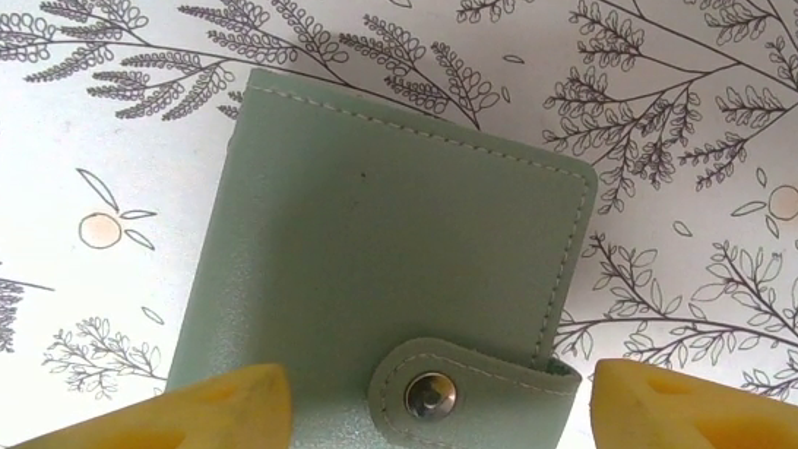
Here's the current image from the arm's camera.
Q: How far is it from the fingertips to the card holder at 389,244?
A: 25 mm
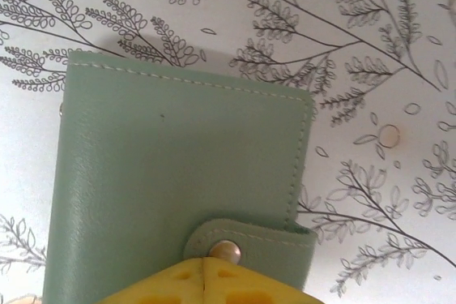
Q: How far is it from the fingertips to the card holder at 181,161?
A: 34 mm
